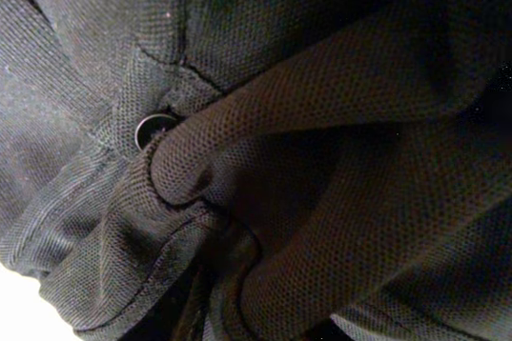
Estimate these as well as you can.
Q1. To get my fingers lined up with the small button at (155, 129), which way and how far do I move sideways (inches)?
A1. left: 0.9 inches

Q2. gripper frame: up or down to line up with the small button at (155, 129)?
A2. up

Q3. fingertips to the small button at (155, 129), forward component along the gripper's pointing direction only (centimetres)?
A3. 1.5 centimetres

